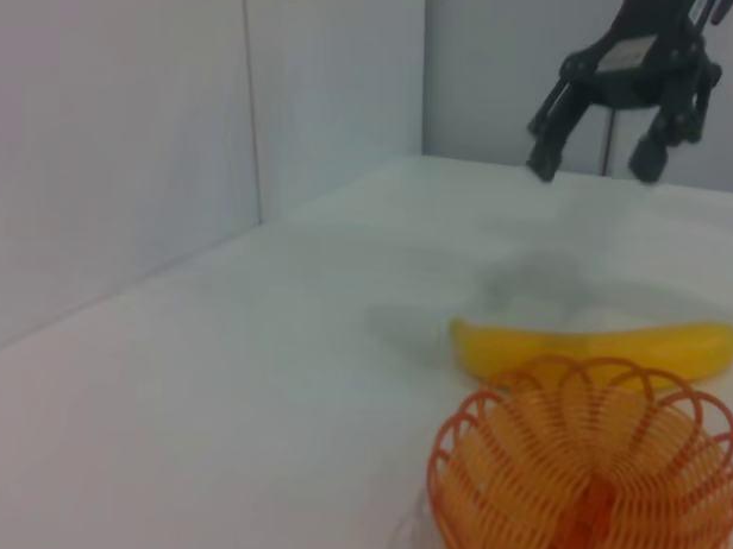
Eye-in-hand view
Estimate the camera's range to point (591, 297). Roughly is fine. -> approximately 588 mm
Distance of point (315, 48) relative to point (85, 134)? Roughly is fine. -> approximately 312 mm
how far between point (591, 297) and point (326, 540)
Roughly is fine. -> approximately 335 mm
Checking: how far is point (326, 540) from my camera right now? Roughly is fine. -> approximately 341 mm
